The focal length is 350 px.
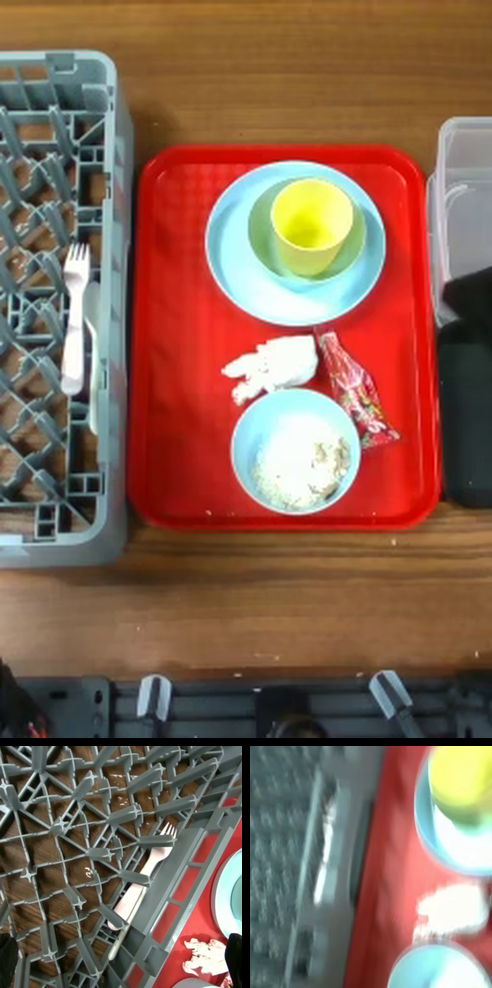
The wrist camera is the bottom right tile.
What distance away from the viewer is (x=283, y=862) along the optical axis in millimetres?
541

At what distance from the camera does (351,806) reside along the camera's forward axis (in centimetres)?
46.2

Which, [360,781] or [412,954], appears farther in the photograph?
[360,781]

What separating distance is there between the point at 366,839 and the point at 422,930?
0.155m

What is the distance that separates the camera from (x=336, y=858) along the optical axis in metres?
0.450

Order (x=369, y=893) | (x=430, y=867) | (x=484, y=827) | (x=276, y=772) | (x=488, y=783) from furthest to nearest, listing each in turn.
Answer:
(x=276, y=772)
(x=369, y=893)
(x=430, y=867)
(x=484, y=827)
(x=488, y=783)

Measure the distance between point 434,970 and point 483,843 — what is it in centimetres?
14.5

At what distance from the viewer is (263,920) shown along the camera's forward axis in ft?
1.806

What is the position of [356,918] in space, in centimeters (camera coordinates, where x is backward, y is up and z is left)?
(-46.7, -6.9, 1.9)

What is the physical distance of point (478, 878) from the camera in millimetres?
365

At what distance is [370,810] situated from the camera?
48.2cm

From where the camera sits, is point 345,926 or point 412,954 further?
point 345,926

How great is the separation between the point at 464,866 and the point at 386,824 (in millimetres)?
141

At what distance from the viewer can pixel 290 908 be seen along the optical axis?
0.508 metres

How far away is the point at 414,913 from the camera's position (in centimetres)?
41.8

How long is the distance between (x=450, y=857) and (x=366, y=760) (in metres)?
0.182

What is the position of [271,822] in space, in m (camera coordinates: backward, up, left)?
(-0.579, 0.071, 0.161)

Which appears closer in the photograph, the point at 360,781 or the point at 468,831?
the point at 468,831

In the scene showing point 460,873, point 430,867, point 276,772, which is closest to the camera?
point 460,873

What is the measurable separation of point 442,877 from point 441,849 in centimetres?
3.2

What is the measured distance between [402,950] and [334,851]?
0.150m

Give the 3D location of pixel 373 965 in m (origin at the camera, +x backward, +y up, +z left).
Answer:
(-0.444, -0.127, -0.004)

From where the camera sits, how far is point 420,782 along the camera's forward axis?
432 mm
